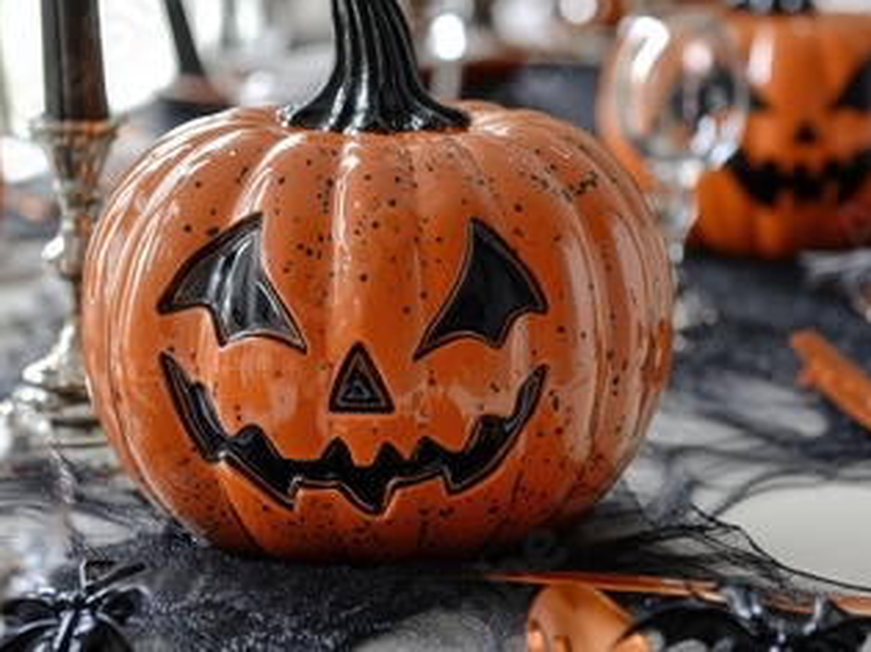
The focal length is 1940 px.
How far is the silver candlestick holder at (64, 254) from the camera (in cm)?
98.1
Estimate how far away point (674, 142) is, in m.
1.175
